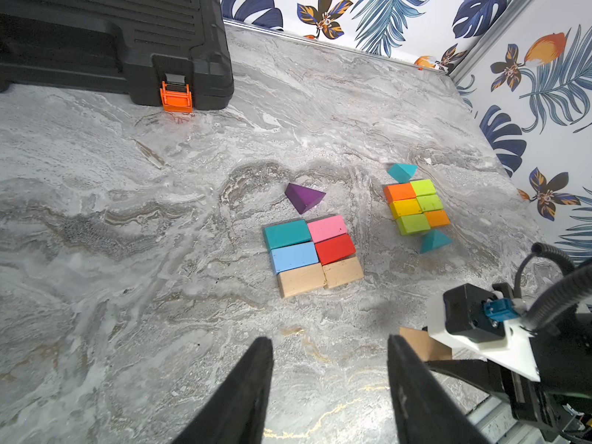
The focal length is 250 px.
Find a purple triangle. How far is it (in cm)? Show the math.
Position in the image: (305, 197)
Edges: (285, 195), (317, 204)
Apparent size = sqrt((317 - 285)**2 + (204 - 195)**2) = 33 px
Actual size ~ 5.0 cm
Depth = focal length * actual size / apparent size = 250 * 5.0 / 33 = 37.9 cm
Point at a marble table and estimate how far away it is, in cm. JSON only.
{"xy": [96, 192], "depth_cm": 28.3}
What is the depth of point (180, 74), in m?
0.32
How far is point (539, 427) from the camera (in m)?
0.20
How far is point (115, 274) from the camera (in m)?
0.26
